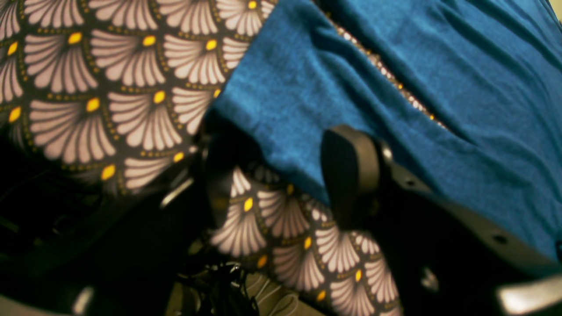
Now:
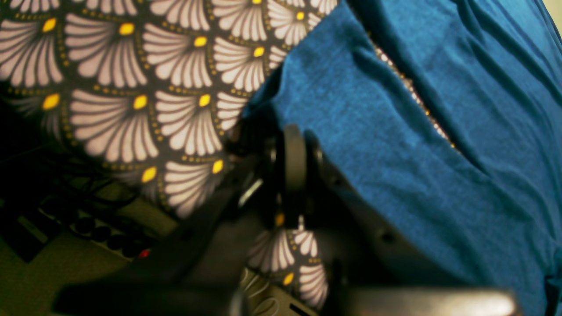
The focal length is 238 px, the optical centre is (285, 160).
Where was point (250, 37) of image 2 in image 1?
[200, 31]
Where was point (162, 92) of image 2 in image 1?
[114, 93]
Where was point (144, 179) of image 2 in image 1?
[103, 177]
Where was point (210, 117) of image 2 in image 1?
[167, 112]
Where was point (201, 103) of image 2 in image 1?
[156, 100]
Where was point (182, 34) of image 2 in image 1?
[129, 35]
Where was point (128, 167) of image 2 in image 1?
[86, 167]
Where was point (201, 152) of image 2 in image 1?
[160, 146]
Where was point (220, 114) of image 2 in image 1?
[177, 108]
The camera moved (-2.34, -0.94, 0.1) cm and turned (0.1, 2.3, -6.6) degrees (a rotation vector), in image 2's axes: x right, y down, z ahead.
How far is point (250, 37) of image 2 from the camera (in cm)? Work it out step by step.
Same point in image 1: (200, 31)
Lens distortion: small
Without the rotation = (200, 31) rotated by (-0.1, -2.3, 6.6) degrees = (205, 20)
Shift in x = 205 - 250 = -45 px
Pixels from centre = 205 - 285 = -80 px
Depth = (focal length * move right - pixels from centre * move ahead) / shift = (238 * (-2.34) - (-80) * 0.1) / (-45) = (-556.92 - (-8)) / (-45) = -548.92 / (-45) = 12.2 cm
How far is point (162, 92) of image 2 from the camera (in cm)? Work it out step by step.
Same point in image 1: (114, 93)
Lens distortion: small
Without the rotation = (114, 93) rotated by (-0.1, -2.3, 6.6) degrees = (108, 71)
Shift in x = 108 - 162 = -54 px
Pixels from centre = 108 - 285 = -177 px
Depth = (focal length * move right - pixels from centre * move ahead) / shift = (238 * (-2.34) - (-177) * 0.1) / (-54) = (-556.92 - (-17.7)) / (-54) = -539.22 / (-54) = 10.0 cm
